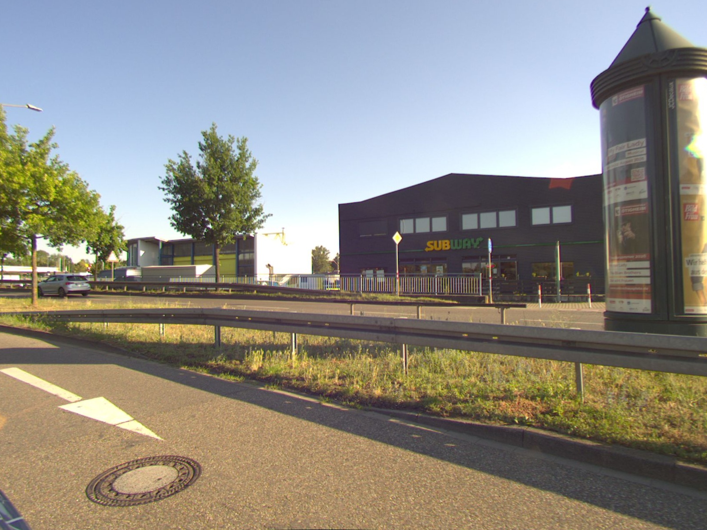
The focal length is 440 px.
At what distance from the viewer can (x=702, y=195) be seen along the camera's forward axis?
6689 millimetres

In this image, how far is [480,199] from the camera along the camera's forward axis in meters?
30.1

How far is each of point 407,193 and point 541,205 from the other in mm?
8928

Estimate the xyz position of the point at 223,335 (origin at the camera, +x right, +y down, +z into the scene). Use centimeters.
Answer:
(-297, 155, 987)

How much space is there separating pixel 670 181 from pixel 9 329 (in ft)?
48.4

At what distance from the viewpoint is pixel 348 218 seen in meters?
34.3

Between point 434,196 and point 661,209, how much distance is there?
25.1m

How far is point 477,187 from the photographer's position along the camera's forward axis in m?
30.2

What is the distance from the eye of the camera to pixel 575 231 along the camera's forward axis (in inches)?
1086

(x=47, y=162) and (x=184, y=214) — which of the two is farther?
(x=184, y=214)

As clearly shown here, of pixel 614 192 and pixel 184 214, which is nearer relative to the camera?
pixel 614 192

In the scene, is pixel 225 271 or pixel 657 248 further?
pixel 225 271

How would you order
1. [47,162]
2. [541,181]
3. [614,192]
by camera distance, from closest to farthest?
[614,192] → [47,162] → [541,181]

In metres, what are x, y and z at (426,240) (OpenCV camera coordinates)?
(5.12, -1.71, 31.62)

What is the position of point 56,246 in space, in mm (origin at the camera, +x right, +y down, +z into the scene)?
(-13132, -809, 18725)

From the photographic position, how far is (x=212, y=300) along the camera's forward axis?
25.0 meters

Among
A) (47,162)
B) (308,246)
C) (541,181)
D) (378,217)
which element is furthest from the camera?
(308,246)

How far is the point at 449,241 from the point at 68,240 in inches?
892

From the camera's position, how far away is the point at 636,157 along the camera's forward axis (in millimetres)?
6984

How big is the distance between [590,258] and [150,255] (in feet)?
140

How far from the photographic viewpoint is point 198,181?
2462 cm

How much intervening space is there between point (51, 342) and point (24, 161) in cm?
1106

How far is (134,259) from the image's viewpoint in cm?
4948
